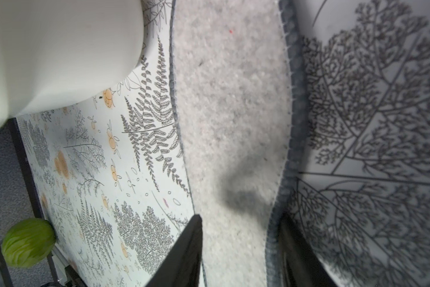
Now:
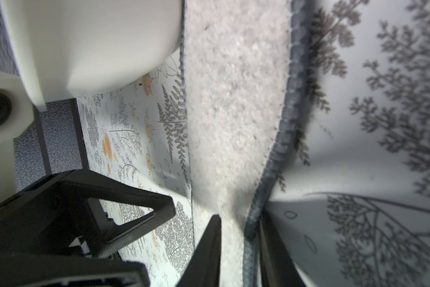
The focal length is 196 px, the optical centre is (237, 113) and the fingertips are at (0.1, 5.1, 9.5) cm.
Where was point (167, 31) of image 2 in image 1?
[131, 52]
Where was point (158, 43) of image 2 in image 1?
[122, 63]
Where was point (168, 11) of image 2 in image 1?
[131, 37]
